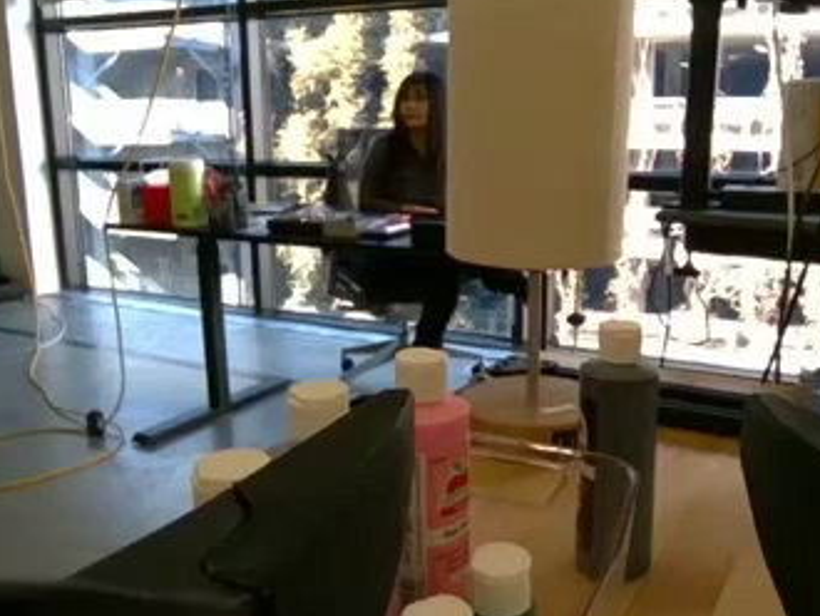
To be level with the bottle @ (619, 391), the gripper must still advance 0.338 meters.
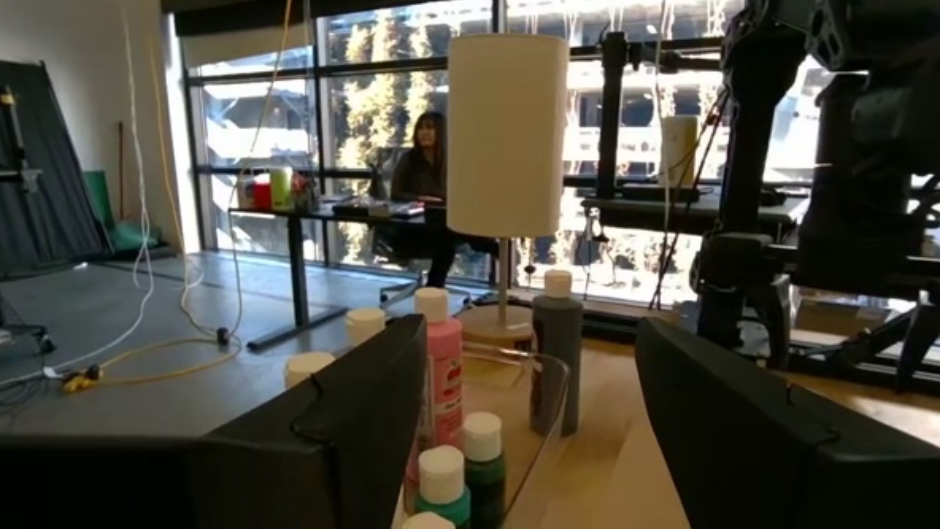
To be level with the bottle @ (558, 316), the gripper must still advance 0.338 meters.
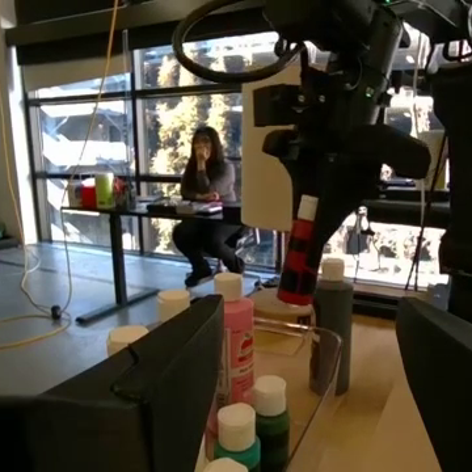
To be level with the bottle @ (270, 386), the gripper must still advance 0.184 meters.
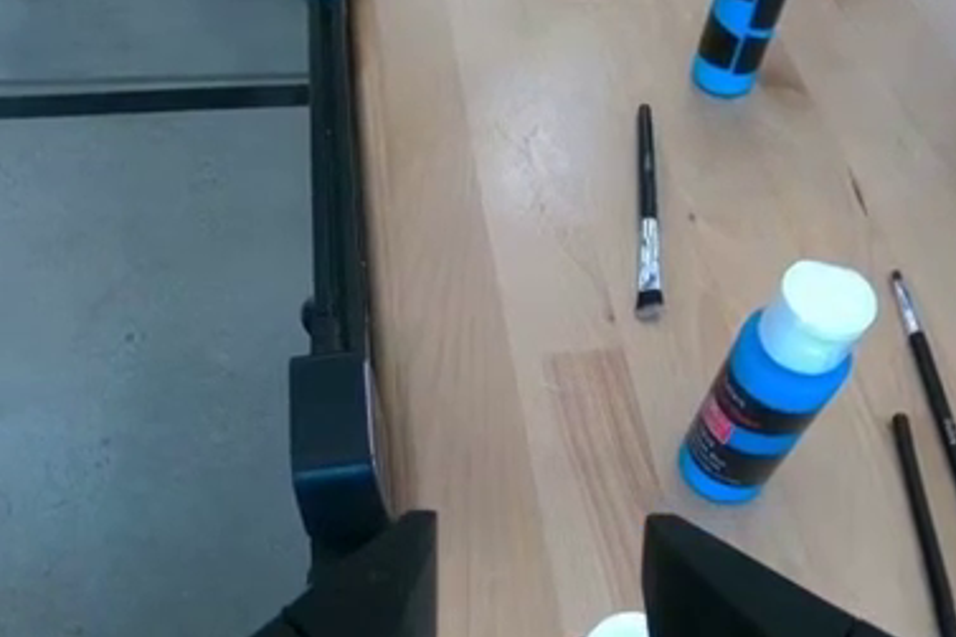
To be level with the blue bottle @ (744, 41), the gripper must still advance 0.349 meters.
